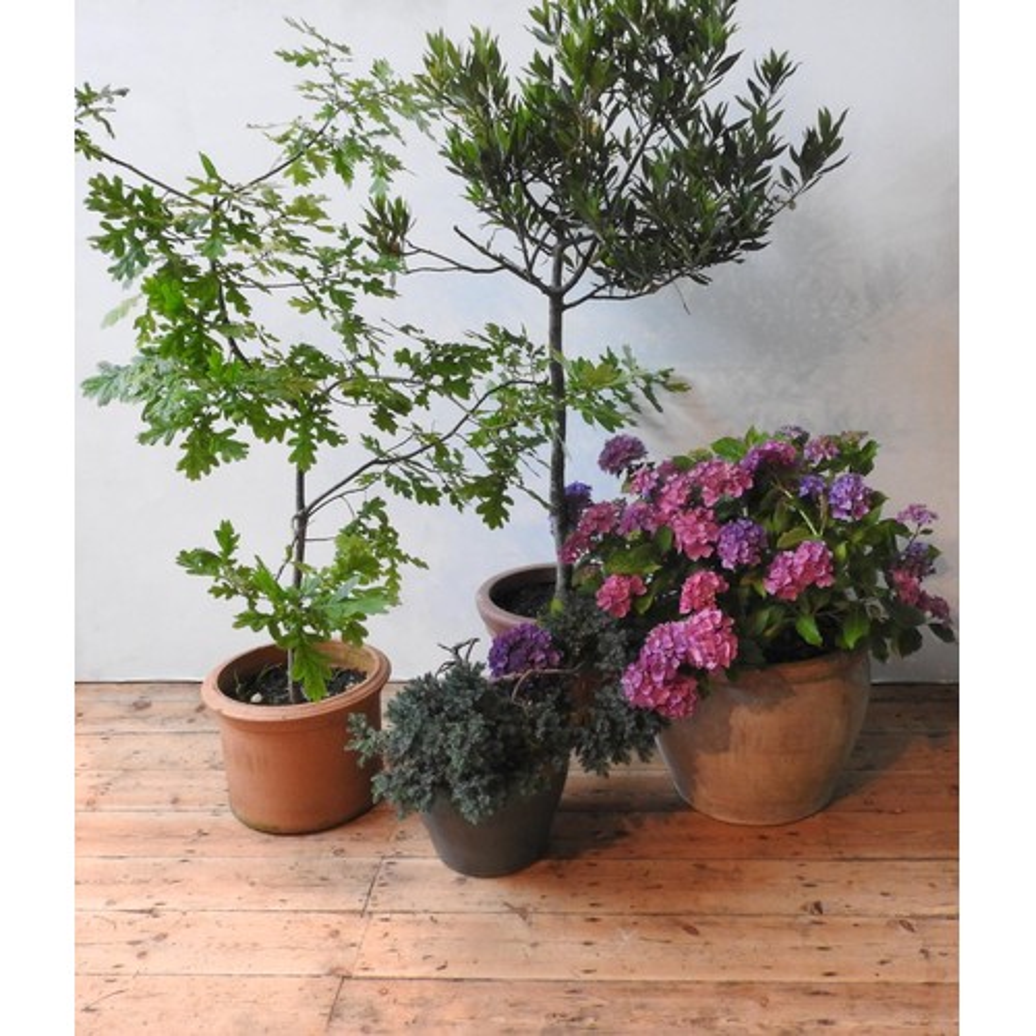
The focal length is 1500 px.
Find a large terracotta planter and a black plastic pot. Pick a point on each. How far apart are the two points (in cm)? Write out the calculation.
Large terracotta planter: pixel (769, 740), depth ≈ 280.8 cm
Black plastic pot: pixel (496, 831), depth ≈ 273.2 cm
Gap in the image plane ≈ 53.5 cm
Depth gap = 280.8 - 273.2 = 7.6 cm
Total distance = √(gap in the image plane² + depth gap²) = √(53.5² + 7.6²) = 54.0 cm
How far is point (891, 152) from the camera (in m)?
3.254
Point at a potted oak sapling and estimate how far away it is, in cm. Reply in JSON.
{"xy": [305, 396], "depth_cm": 269.6}
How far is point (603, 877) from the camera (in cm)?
277.2
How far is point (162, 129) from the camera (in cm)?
335.1
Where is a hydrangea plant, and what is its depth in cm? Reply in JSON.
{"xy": [751, 560], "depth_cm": 274.6}
